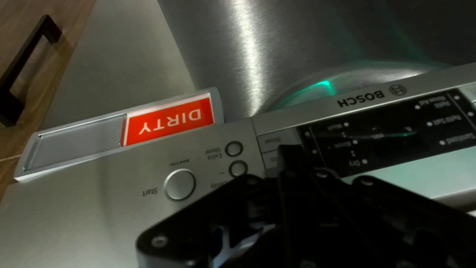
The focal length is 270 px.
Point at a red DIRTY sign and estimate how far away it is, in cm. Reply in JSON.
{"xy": [169, 121], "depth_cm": 23.7}
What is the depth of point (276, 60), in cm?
27.7
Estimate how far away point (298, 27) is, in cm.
31.2
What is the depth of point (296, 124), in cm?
19.9
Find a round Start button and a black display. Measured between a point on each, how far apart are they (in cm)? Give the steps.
Round Start button: at (180, 184), depth ≈ 18.8 cm
Black display: at (386, 130), depth ≈ 18.7 cm
Gap in the image plane ≈ 14.6 cm
Depth gap = 18.8 − 18.7 = 0.1 cm
Straight-line distance = √(gap in the image plane² + depth gap²) = √(14.6² + 0.1²) = 14.6 cm
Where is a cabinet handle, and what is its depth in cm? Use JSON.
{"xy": [22, 56], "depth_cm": 35.5}
